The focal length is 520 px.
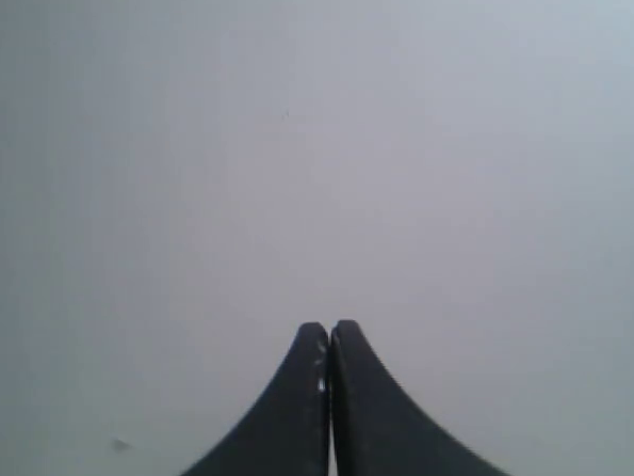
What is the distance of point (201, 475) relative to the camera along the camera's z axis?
0.066 metres

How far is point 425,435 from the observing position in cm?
7.4

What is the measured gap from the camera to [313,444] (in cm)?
7.3

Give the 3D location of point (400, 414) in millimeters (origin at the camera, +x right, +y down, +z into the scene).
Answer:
(12, 26, 80)

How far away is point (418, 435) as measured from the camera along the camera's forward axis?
0.244 feet

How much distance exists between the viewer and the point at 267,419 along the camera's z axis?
0.079 meters

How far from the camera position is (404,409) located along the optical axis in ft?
0.271

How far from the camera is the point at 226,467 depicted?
0.067 m

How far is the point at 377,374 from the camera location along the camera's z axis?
0.308ft

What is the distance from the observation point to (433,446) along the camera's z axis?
0.072 metres
